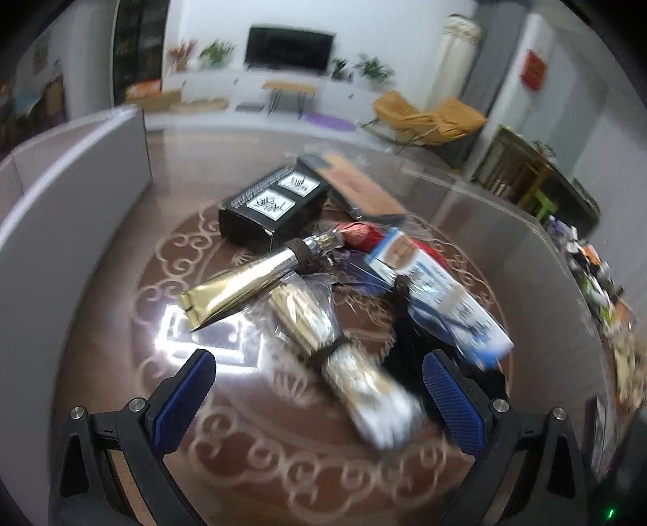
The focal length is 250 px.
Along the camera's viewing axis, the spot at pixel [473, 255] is 31.7 centimeters out.
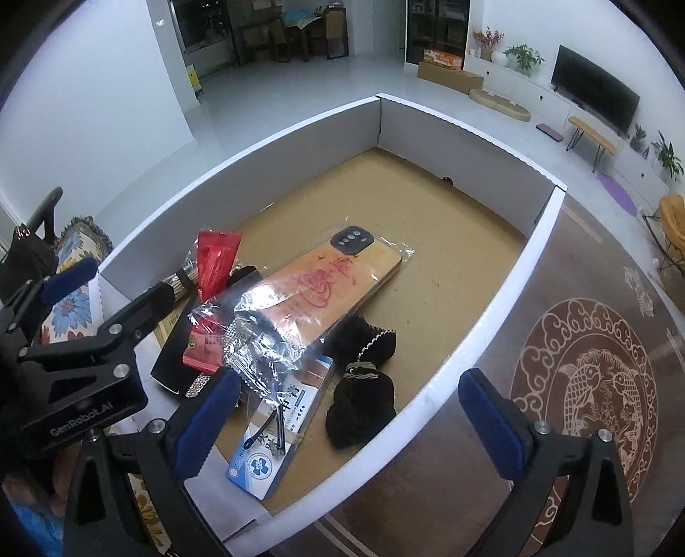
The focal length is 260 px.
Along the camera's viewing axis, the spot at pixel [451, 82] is 218.1 centimeters out.
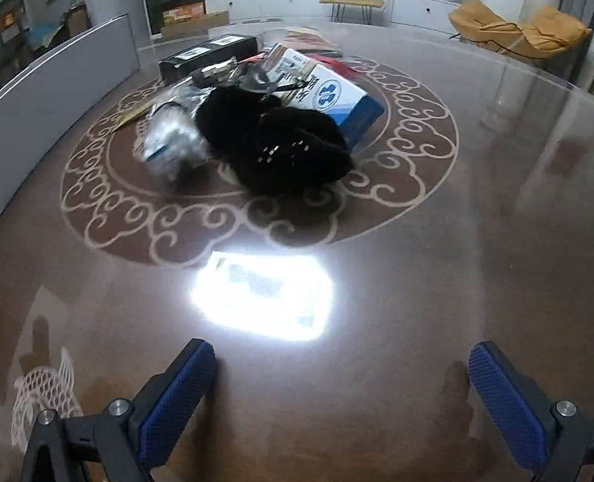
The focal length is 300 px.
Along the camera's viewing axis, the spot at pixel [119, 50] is 31.4 centimeters out.
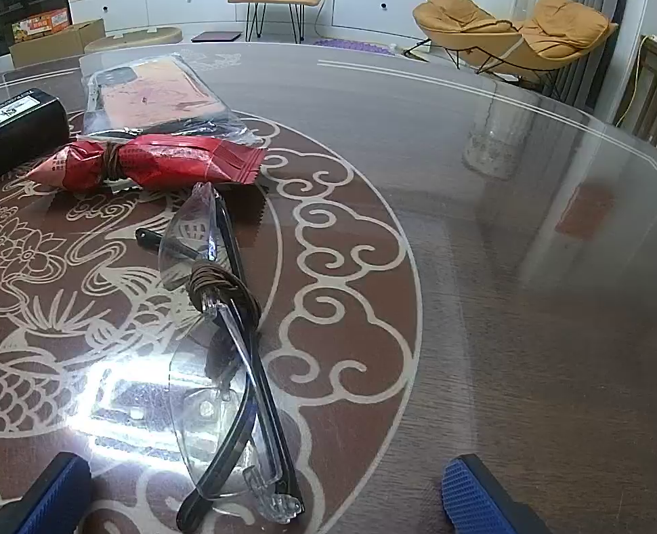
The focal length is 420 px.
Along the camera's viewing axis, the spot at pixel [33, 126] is 21.4 centimeters out.
